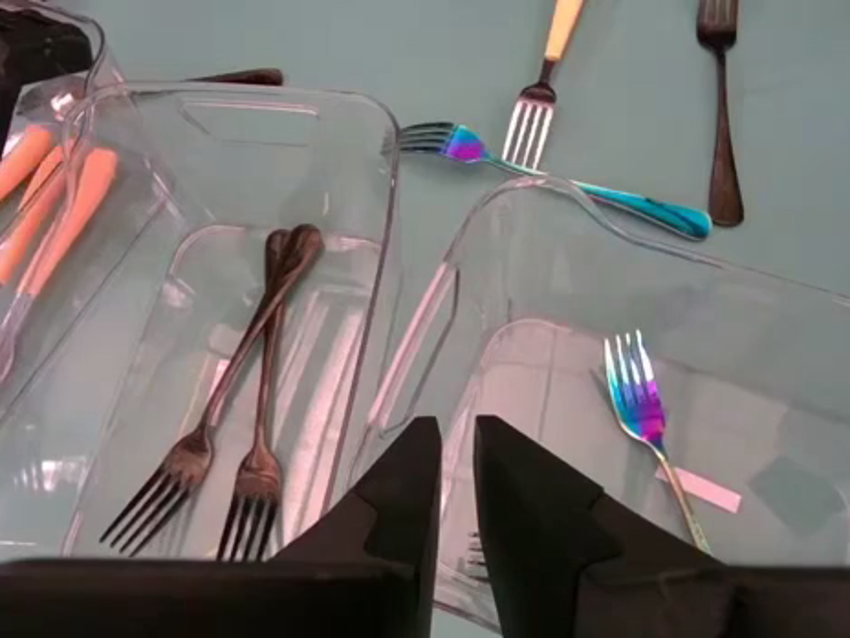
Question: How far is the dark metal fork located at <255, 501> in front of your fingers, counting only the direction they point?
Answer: Roughly 0.163 m

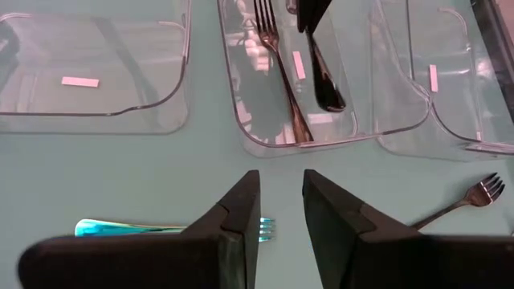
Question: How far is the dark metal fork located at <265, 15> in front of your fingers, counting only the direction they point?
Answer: Roughly 0.287 m

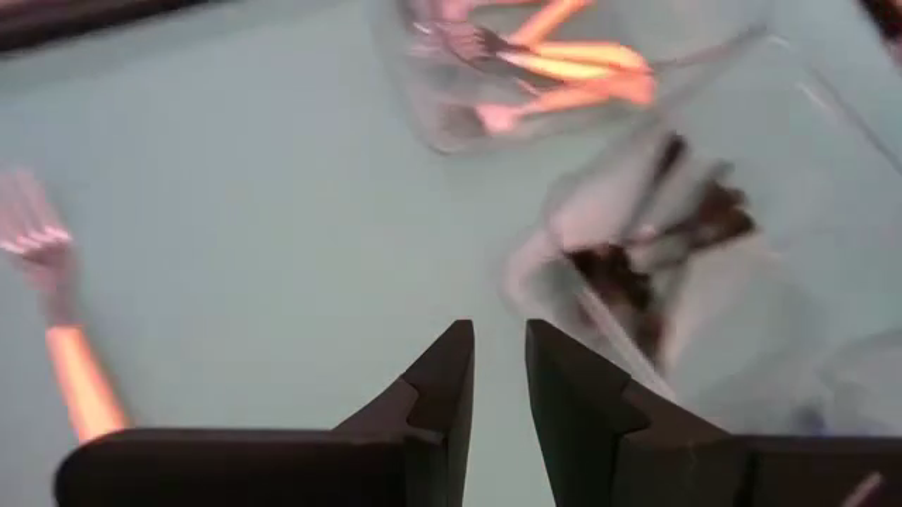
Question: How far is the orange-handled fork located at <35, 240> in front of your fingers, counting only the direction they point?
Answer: Roughly 0.141 m

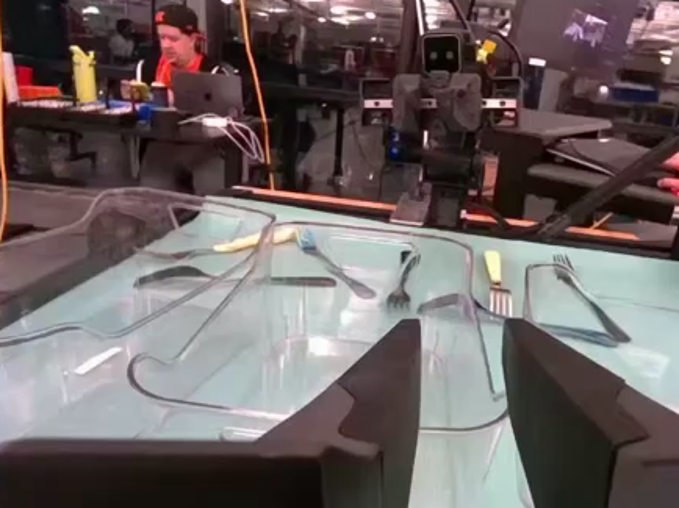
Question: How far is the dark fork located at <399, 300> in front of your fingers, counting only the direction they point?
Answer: Roughly 0.405 m

